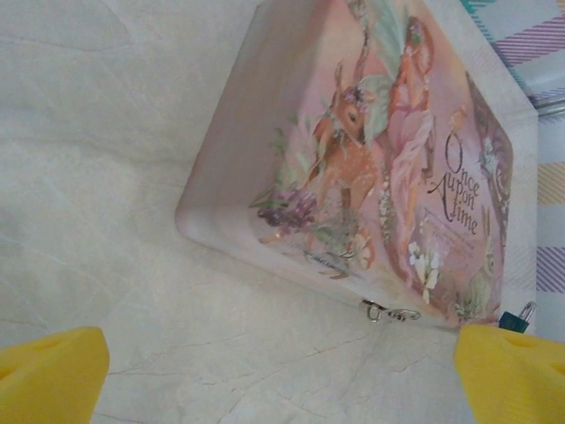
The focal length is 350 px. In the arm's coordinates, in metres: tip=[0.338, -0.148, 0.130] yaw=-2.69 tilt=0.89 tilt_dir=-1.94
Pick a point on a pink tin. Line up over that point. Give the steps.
Pink tin: pixel (351, 171)
Spot straight below the gripper: (132, 301)
Offset right in the image ≈ 0.062 m
Offset up in the image ≈ 0.060 m
Image right, in the arm's axes = (cos(yaw), sin(yaw)) = (cos(-2.69), sin(-2.69)) = (-0.900, -0.436)
Image up, in the arm's axes = (-sin(yaw), cos(yaw)) = (0.436, -0.900)
Move = offset right × image right + offset up × image up = 0.062 × (-0.900, -0.436) + 0.060 × (0.436, -0.900) = (-0.030, -0.081) m
Goal = tip + move = (0.338, -0.148) + (-0.030, -0.081) = (0.308, -0.229) m
Distance to move = √((-0.030)² + (-0.081)²) = 0.086 m
Lined up before the move (within 0.02 m)? 0.086 ≥ 0.02, so no
